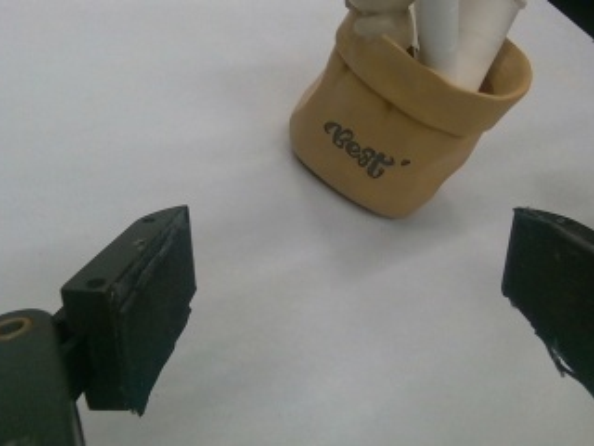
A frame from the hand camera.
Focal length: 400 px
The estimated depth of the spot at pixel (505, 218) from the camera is 8.8 inches.
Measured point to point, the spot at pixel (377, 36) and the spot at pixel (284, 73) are 4.5 inches apart.
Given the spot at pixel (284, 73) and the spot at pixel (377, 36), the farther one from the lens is the spot at pixel (284, 73).
